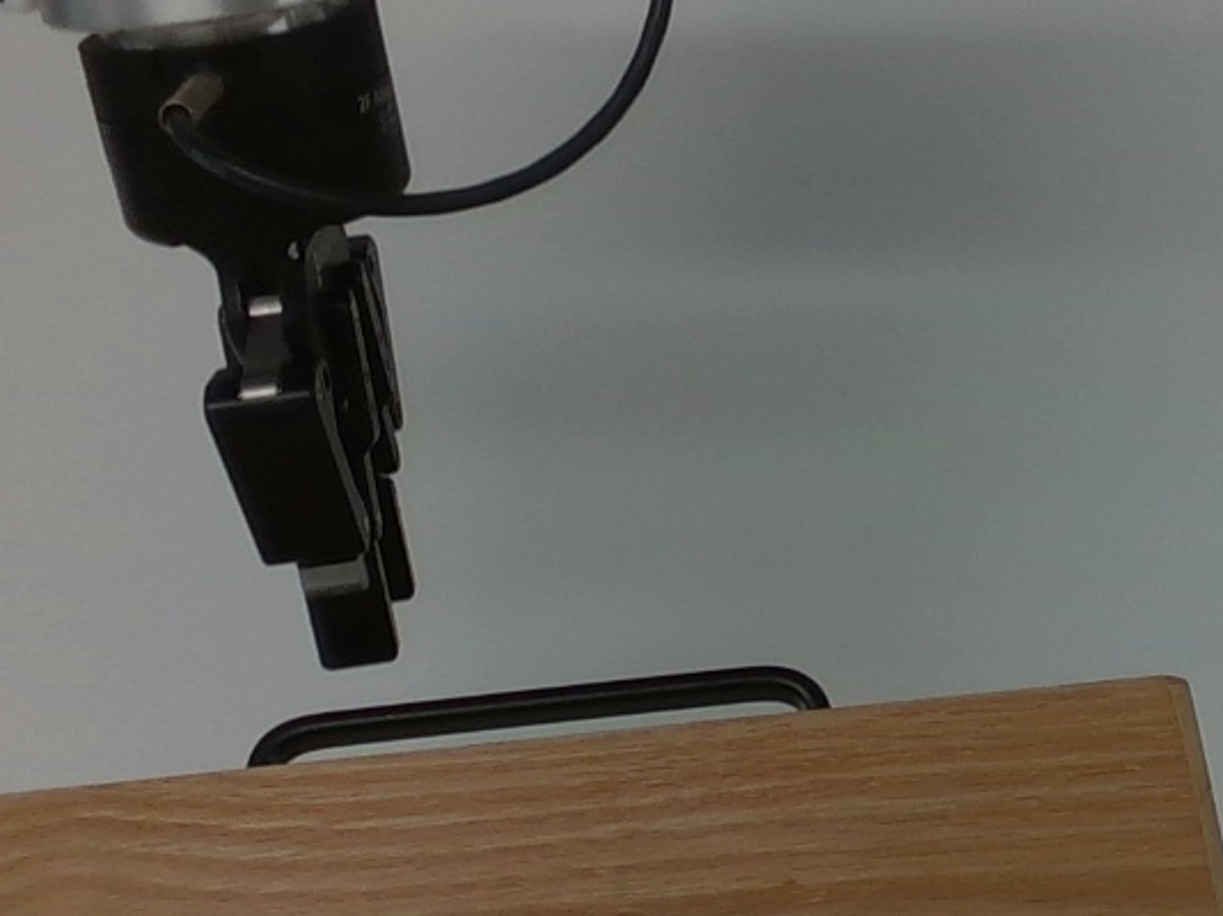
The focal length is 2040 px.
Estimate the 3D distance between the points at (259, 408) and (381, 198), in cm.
6.7
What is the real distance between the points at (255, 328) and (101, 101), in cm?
6.8
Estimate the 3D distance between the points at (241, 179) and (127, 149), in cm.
3.2
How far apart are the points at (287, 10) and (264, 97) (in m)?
0.023
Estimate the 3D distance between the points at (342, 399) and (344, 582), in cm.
5.0
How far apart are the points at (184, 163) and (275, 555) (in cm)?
10.3
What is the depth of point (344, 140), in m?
0.515
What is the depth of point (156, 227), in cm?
51.6
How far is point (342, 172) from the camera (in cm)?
51.5
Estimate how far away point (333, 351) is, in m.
0.541
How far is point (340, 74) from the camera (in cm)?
50.9
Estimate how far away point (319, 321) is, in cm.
53.0
